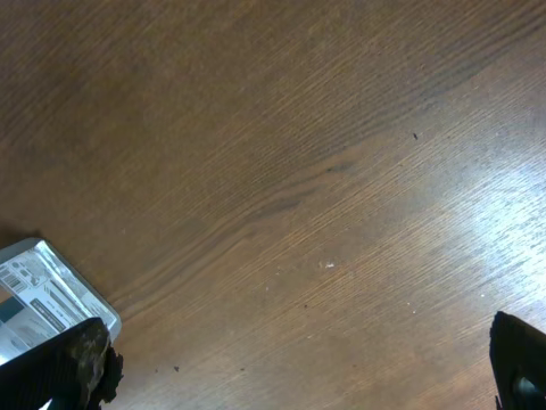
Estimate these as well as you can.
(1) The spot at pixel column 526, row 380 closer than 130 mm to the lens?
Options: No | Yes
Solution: Yes
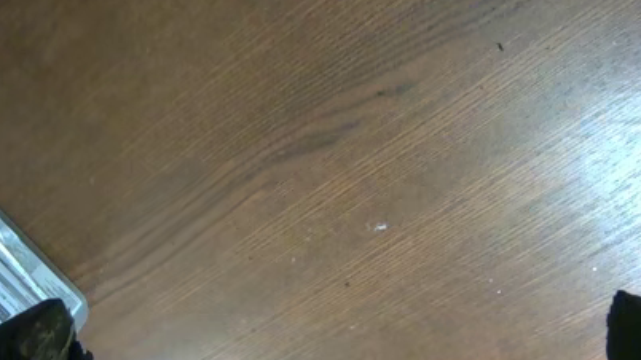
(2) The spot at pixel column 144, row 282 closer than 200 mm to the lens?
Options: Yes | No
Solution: No
